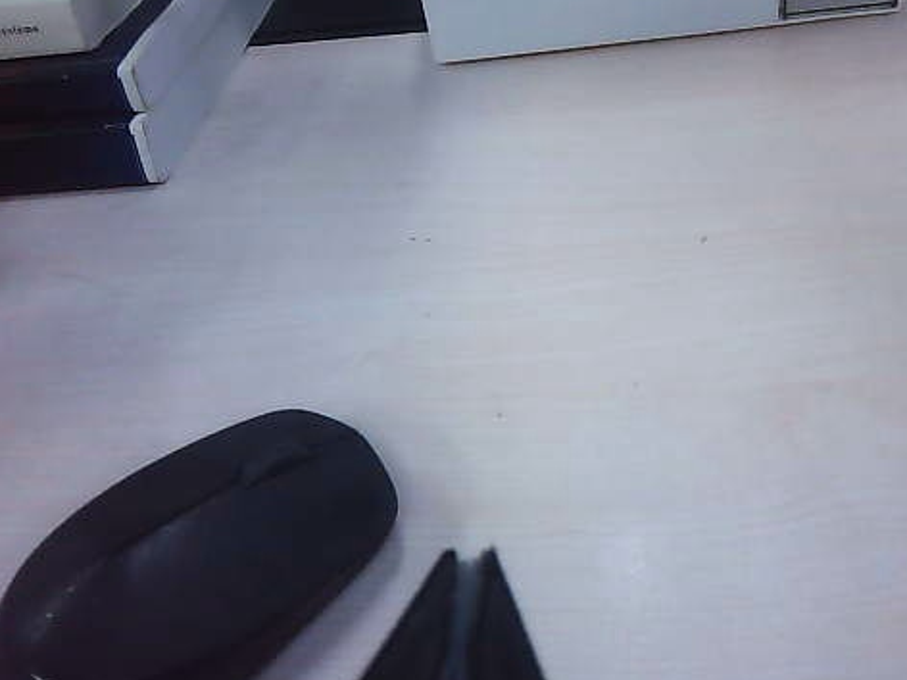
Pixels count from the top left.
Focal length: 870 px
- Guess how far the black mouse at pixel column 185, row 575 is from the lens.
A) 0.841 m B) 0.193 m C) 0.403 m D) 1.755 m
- B
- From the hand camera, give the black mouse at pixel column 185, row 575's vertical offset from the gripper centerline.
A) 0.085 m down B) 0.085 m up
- A
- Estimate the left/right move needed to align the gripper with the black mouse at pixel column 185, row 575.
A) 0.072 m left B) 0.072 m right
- A
